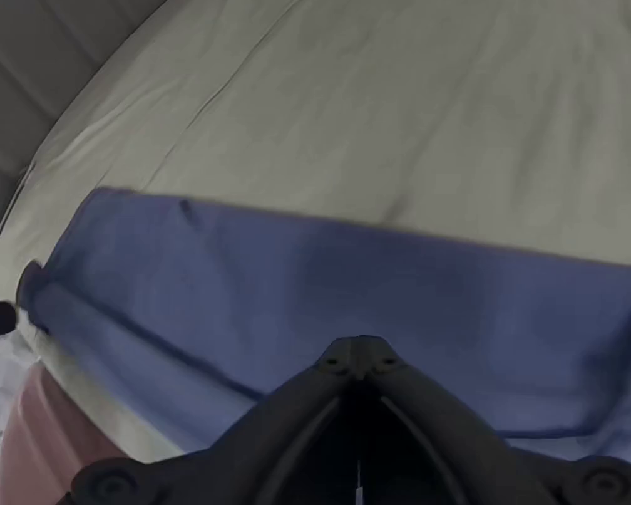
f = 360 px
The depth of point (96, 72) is 0.663 m.
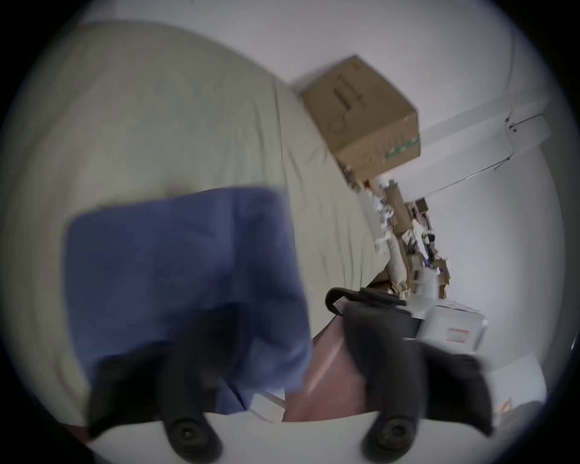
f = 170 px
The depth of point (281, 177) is 0.352 m.
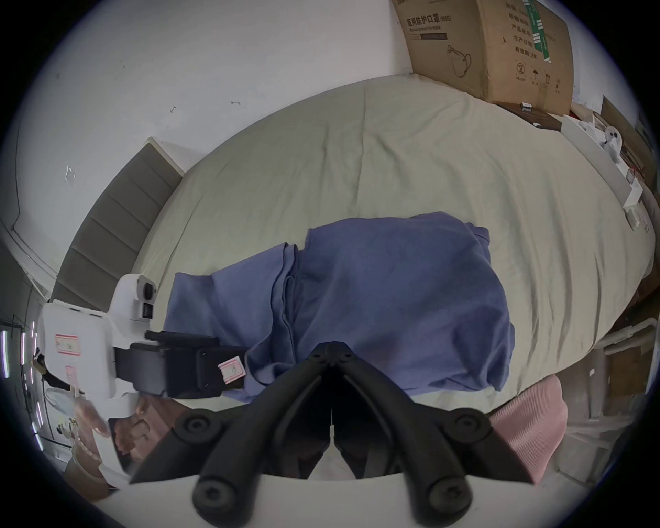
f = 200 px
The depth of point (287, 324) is 0.194 m.
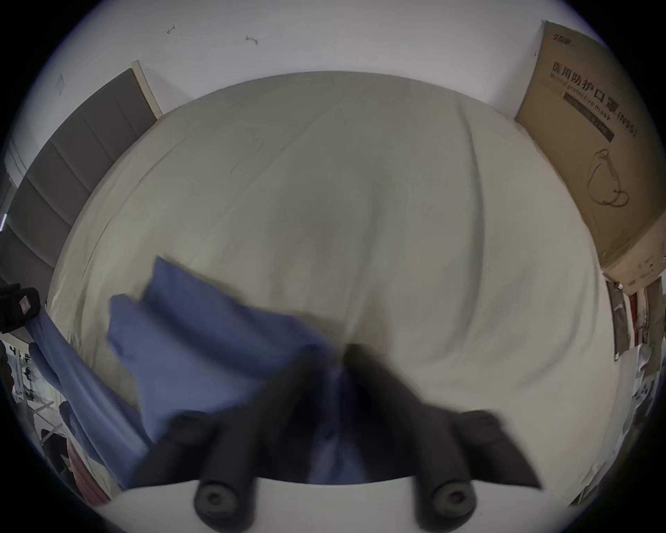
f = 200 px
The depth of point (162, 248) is 0.146 m.
